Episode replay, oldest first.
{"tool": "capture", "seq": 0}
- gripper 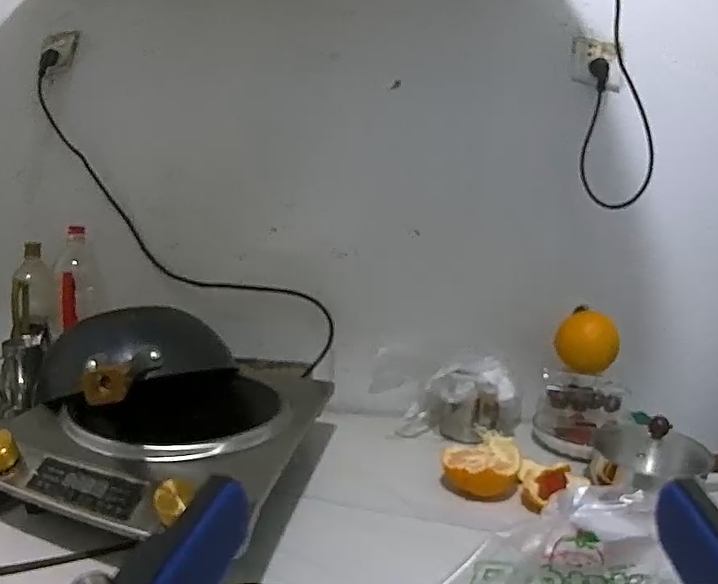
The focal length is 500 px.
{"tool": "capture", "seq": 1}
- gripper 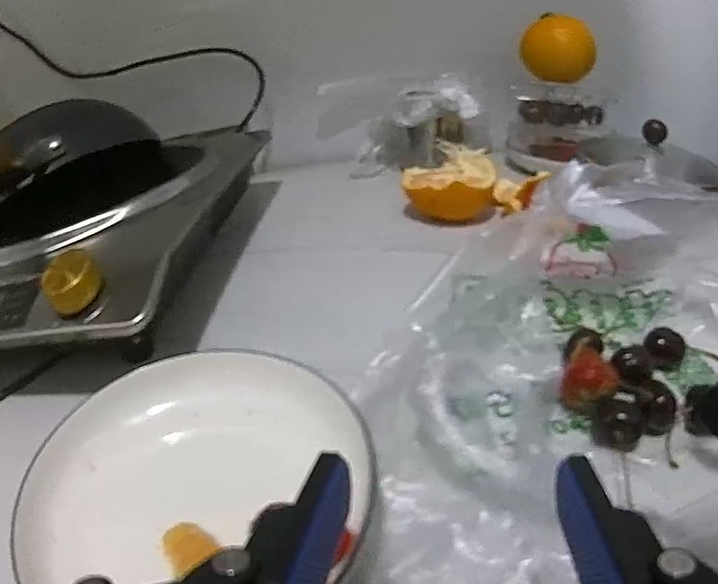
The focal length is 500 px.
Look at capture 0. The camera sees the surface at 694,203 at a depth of 74 centimetres.
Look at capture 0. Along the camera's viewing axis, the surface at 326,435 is 71 centimetres out.
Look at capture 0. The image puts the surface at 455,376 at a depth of 69 centimetres.
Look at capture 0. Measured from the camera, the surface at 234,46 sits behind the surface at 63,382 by 26 centimetres.
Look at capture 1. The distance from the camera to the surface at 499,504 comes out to 20 centimetres.
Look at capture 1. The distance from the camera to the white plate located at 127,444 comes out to 25 centimetres.
